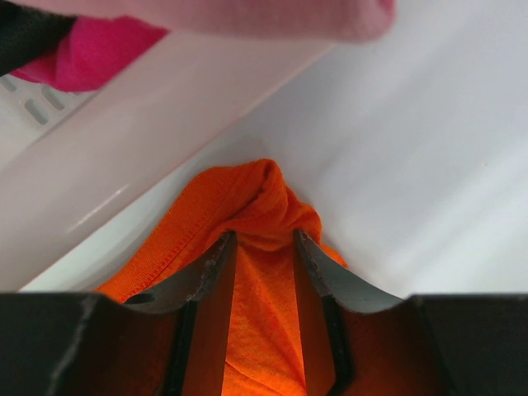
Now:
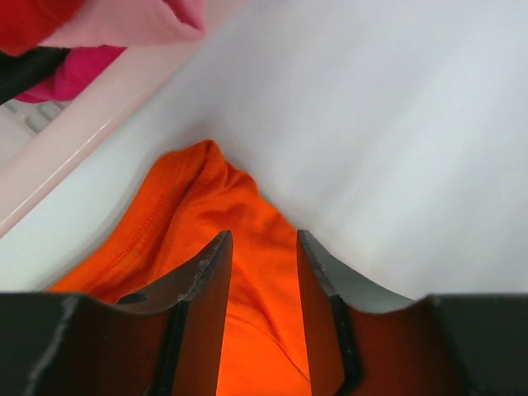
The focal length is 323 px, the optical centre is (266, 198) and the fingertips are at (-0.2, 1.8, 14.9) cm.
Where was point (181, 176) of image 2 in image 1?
[229, 196]
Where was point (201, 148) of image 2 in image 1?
[259, 168]
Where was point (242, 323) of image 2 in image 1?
[267, 392]
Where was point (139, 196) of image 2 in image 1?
[170, 214]
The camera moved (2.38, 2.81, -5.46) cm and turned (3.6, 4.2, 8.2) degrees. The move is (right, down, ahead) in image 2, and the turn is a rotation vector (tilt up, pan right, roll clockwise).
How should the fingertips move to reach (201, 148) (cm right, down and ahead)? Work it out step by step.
In image 1: (259, 168)
Lens distortion: small
Without the rotation = (259, 168) rotated by (-3.6, -4.2, -8.2) degrees = (233, 191)
Disparity in y = 191 - 148 = 43 px
Pixels from centre = 191 - 198 = -7 px
Depth = (focal length * move down - pixels from centre * move ahead) / disparity = (323 * 2.81 - (-7) * (-5.46)) / 43 = (907.63 - 38.22) / 43 = 869.41 / 43 = 20.2 cm
Right of the camera = (x - centre x) * depth / focal length = (201 - 266) * 20.2 / 323 = -4.1 cm
Down from the camera = (y - centre y) * depth / focal length = (148 - 198) * 20.2 / 323 = -3.1 cm
From the fingertips = (right, down, depth) - fingertips = (-4.1, -3.1, 20.2) - (-0.2, 1.8, 14.9) = (-3.9, -4.9, 5.3) cm
Would closing now pinch that exact spot? no
